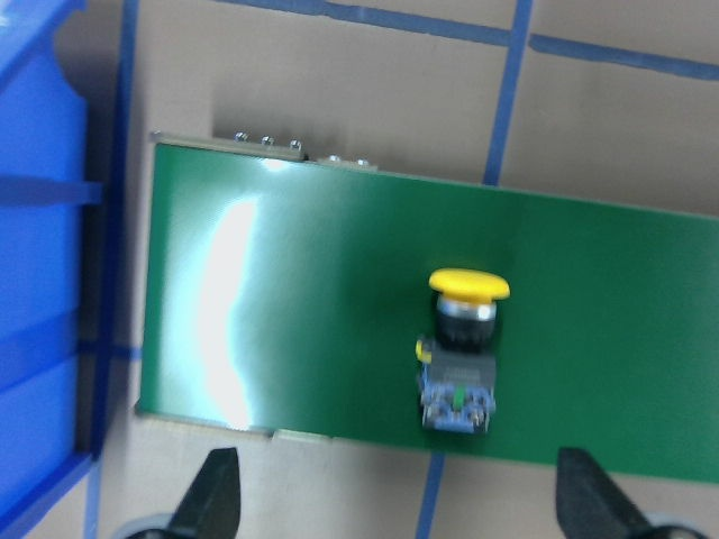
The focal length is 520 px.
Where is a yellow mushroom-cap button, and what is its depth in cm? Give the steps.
Position in the image: (461, 285)
Edges: (429, 279), (509, 293)
Size in the image = √((509 − 429)² + (293 − 279)²) = 81 px
Physical size ≈ 4.2 cm
Distance = focal length × physical size / size in the image = 520 × 4.2 / 81 = 27.0 cm
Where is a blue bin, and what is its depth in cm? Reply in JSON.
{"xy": [41, 109], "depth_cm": 27.8}
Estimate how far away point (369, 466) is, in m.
0.368
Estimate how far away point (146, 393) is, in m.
0.289
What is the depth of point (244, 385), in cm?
28.8
